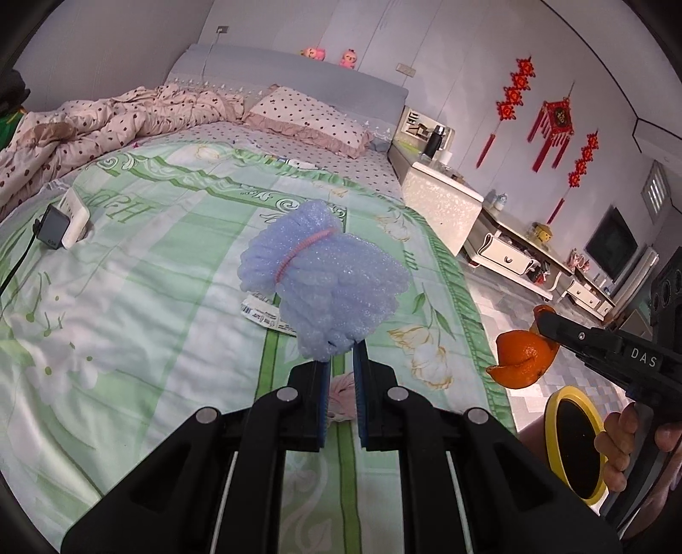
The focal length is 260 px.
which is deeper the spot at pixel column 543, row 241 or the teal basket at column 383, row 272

Can't see any teal basket

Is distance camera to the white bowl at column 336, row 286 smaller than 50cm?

Not in frame

How far into the scene is the green floral bedspread at column 149, row 298, counting from the camera?

26.5cm

Estimate the camera's range to the spot at pixel column 327, row 176.

90.0cm

distance from the spot at pixel column 400, row 176 to the spot at pixel column 282, row 77?

122.7cm

